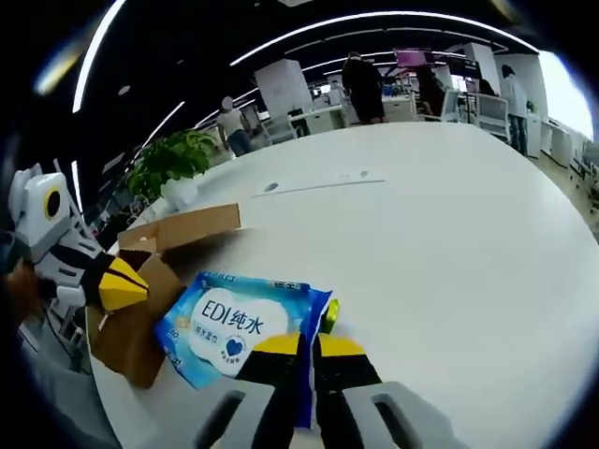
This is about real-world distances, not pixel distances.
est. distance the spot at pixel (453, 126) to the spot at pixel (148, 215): 50.3 inches
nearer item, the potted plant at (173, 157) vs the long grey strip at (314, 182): the long grey strip
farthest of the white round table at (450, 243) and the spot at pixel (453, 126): the spot at pixel (453, 126)
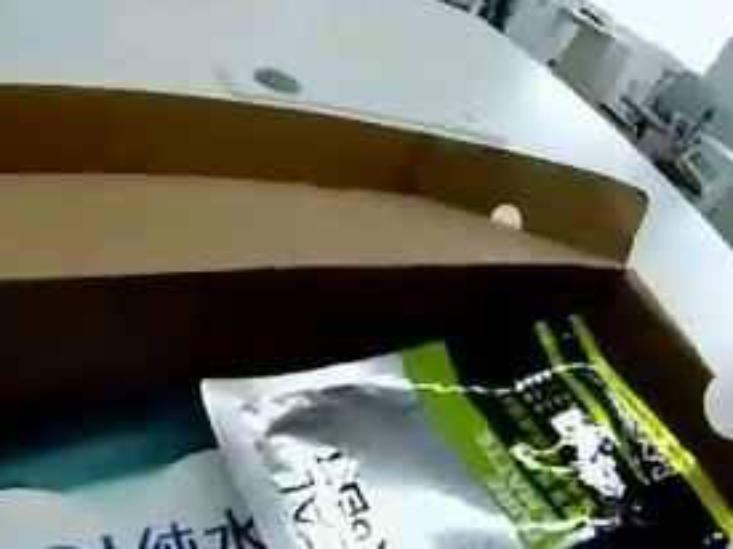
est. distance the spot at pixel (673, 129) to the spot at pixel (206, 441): 186.7 inches
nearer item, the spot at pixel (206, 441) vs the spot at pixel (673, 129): the spot at pixel (206, 441)
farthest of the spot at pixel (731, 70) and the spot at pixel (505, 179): the spot at pixel (731, 70)
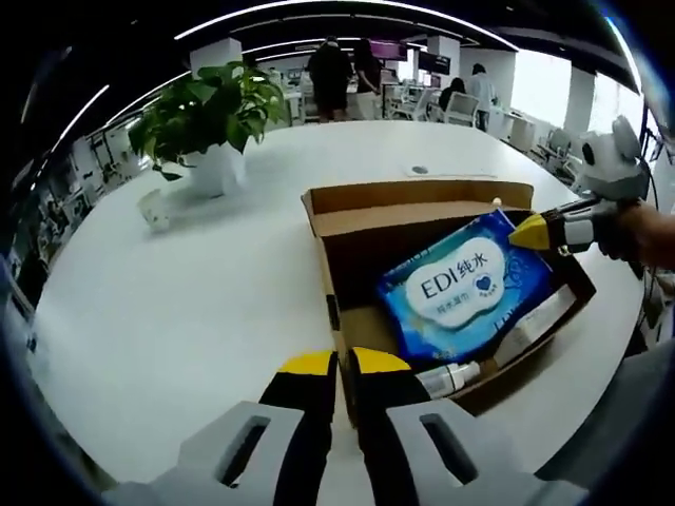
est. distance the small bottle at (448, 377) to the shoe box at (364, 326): 4.2 inches
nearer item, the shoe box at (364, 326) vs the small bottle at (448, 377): the small bottle
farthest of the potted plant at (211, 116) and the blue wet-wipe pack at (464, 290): the potted plant
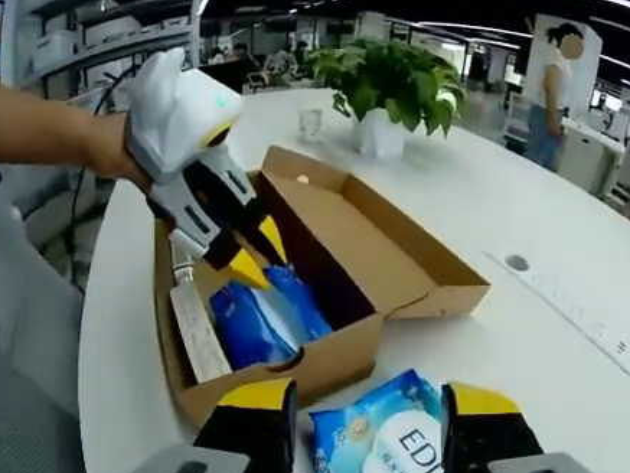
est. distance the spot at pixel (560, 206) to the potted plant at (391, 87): 19.4 inches
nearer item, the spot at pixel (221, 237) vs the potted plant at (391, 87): the spot at pixel (221, 237)
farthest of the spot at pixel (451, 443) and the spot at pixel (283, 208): the spot at pixel (283, 208)
